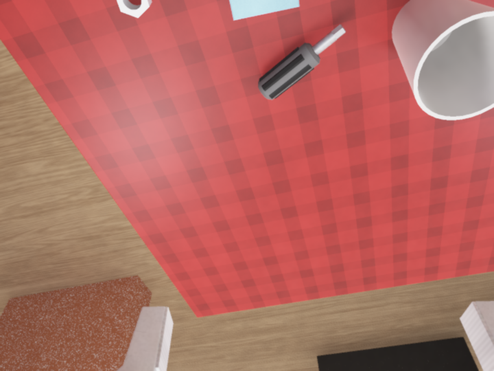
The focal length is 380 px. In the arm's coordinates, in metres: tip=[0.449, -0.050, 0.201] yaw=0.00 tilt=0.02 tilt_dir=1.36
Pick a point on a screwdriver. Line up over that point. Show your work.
Screwdriver: at (296, 66)
Where the gripper would land: (268, 17)
Error right in the picture ≈ 0.025 m
Error up in the picture ≈ -0.037 m
Picture right, in the arm's axes = (cos(yaw), sin(yaw)) = (cos(0.00), sin(0.00)) = (1.000, 0.000)
Picture up, in the arm's axes = (-sin(yaw), cos(yaw)) = (0.000, 1.000)
Move = error right * picture right + error up * picture up = 0.025 * (1.000, 0.000) + (-0.037) * (0.000, 1.000) = (0.025, -0.037) m
Target = tip + move = (0.449, -0.050) + (0.025, -0.037) = (0.474, -0.087) m
Distance to move = sqrt(0.025^2 + (-0.037)^2) = 0.045 m
Lined up before the move (within 0.02 m)? 0.045 >= 0.02, so no
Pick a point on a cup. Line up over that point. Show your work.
Cup: at (453, 60)
Where the gripper would land: (268, 17)
Error right in the picture ≈ 0.166 m
Error up in the picture ≈ -0.032 m
Picture right, in the arm's axes = (cos(yaw), sin(yaw)) = (cos(0.00), sin(0.00)) = (1.000, 0.000)
Picture up, in the arm's axes = (-sin(yaw), cos(yaw)) = (0.000, 1.000)
Move = error right * picture right + error up * picture up = 0.166 * (1.000, 0.000) + (-0.032) * (0.000, 1.000) = (0.166, -0.032) m
Target = tip + move = (0.449, -0.050) + (0.166, -0.032) = (0.615, -0.082) m
Distance to move = sqrt(0.166^2 + (-0.032)^2) = 0.169 m
Lined up before the move (within 0.02 m)? 0.169 >= 0.02, so no
